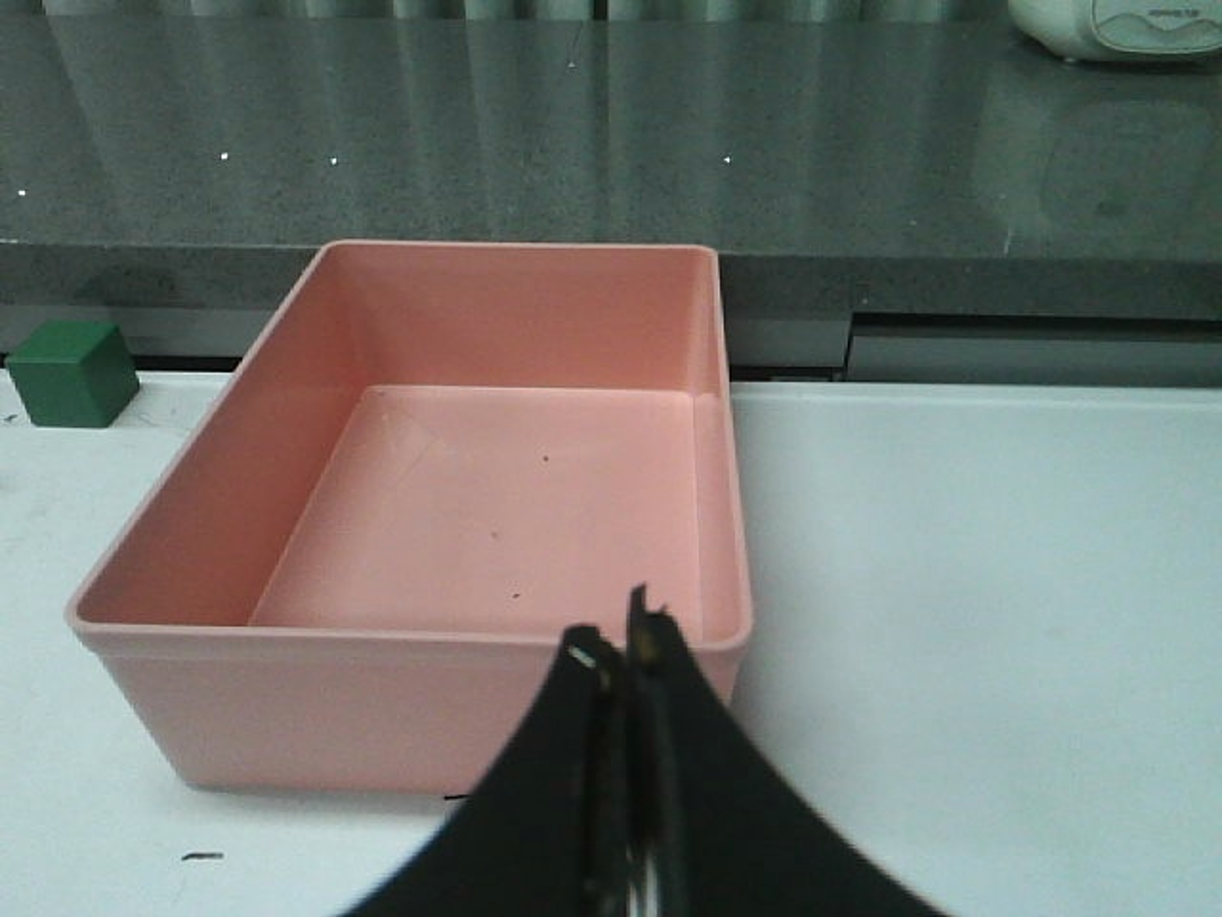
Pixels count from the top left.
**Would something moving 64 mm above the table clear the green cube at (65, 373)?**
yes

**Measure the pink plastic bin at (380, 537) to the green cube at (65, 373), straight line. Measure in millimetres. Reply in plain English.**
My estimate is 238 mm.

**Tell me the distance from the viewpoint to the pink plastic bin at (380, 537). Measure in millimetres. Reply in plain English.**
Around 504 mm.

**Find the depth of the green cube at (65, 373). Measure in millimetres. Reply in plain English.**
It's 576 mm away.

